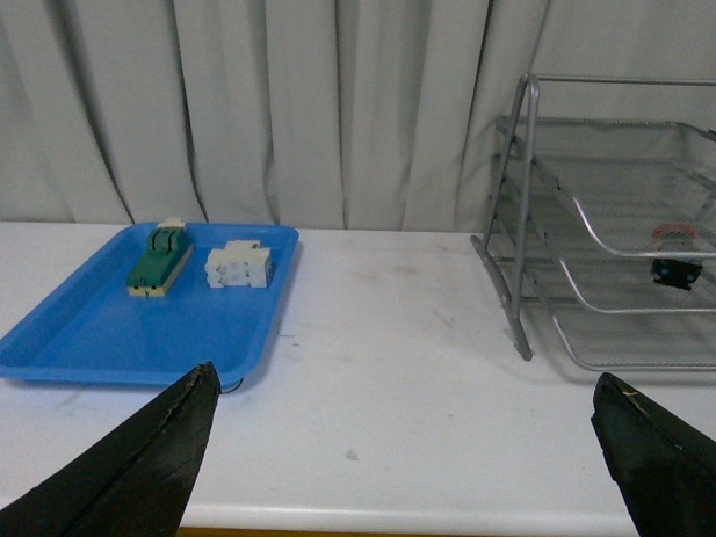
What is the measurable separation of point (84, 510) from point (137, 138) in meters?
0.71

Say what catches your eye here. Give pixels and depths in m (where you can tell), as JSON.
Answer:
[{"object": "tray", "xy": [103, 335], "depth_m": 0.522}, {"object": "rack", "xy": [613, 277]}]

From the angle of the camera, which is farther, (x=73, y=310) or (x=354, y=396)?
(x=73, y=310)

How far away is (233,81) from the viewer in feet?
2.04

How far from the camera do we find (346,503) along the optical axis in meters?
0.35

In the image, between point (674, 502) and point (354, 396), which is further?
point (354, 396)

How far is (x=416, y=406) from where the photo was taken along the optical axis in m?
0.43

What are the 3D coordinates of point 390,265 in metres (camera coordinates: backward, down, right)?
(-0.668, -0.005, 0.047)

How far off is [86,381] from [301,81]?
1.441 feet

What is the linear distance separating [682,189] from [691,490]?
0.71m

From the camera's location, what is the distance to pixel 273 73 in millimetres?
612

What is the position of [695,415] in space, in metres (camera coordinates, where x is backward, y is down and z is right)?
(-0.430, 0.138, 0.317)

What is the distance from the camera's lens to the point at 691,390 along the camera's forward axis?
1.499ft

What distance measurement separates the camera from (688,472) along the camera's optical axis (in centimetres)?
7.4

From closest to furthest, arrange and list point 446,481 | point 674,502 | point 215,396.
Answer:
point 674,502 → point 215,396 → point 446,481

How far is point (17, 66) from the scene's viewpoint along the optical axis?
2.028ft

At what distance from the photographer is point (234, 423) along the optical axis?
0.41m

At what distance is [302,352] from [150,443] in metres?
0.43
